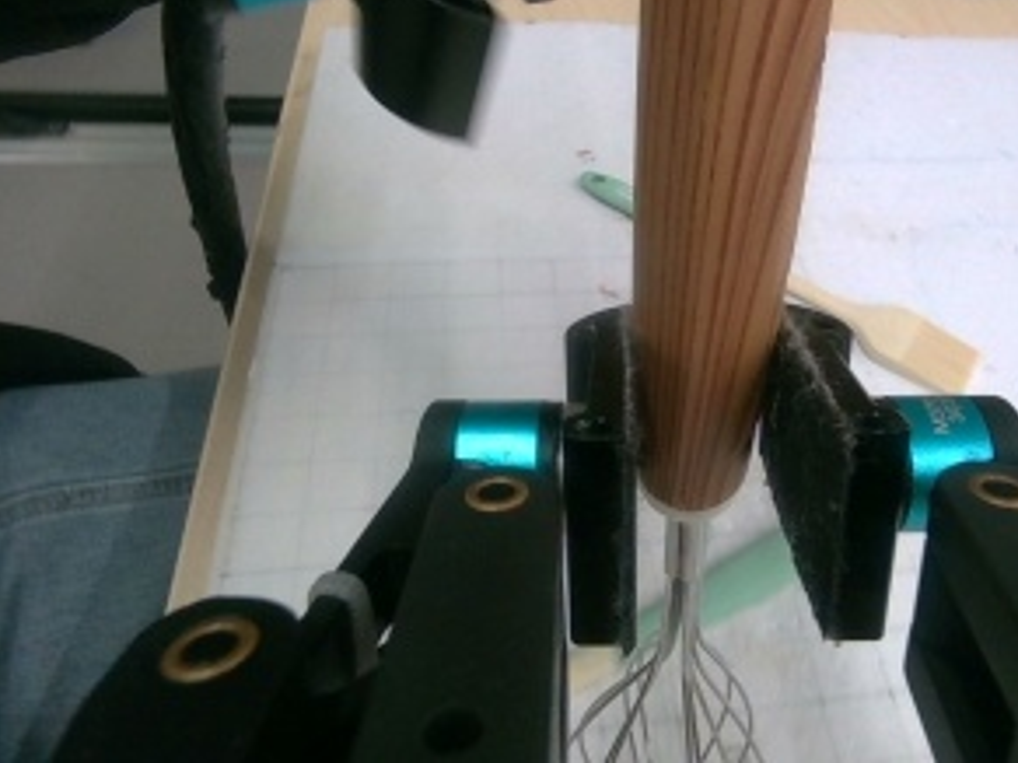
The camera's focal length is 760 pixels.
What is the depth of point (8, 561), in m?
0.310
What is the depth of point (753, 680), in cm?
24.4
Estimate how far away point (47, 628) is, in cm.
31.3
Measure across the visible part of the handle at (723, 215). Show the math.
Actual size ~ 1.7 cm
Opposite edges: (639, 210), (796, 221)
Size in pixels = sqrt((796 - 639)**2 + (221 - 210)**2) = 157 px
